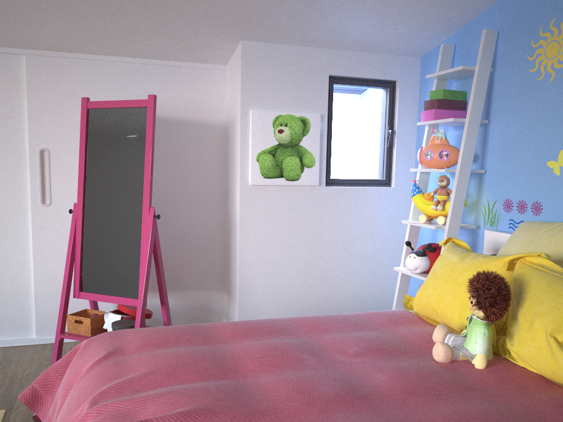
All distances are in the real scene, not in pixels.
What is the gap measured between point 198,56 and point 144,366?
2197mm

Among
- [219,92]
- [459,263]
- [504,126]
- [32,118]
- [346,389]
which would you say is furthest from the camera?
[219,92]

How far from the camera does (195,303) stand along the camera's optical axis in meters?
3.62

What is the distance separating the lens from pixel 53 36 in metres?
3.04

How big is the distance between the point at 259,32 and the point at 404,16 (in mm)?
805

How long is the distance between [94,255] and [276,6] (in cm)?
167

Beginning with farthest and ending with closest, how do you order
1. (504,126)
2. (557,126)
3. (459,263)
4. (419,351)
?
(504,126) → (557,126) → (459,263) → (419,351)

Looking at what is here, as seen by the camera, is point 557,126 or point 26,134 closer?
point 557,126

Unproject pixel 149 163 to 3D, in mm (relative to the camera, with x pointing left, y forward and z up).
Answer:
(707, 2911, 251)

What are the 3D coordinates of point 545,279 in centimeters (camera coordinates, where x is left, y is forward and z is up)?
(-89, 184, -23)

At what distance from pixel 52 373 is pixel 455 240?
1.85m

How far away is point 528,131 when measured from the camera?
2727 mm

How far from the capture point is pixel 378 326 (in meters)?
2.27

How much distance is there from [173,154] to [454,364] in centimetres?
229

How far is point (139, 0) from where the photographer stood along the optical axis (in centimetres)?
273

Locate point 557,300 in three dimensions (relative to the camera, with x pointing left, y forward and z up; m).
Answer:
(-0.87, 1.71, -0.28)

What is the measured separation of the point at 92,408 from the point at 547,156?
7.42ft

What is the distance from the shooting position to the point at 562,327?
1.64m

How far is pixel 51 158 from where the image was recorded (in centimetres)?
326

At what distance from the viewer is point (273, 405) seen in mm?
1468

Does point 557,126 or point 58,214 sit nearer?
point 557,126

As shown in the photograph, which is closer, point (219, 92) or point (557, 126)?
point (557, 126)

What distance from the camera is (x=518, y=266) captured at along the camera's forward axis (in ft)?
6.54
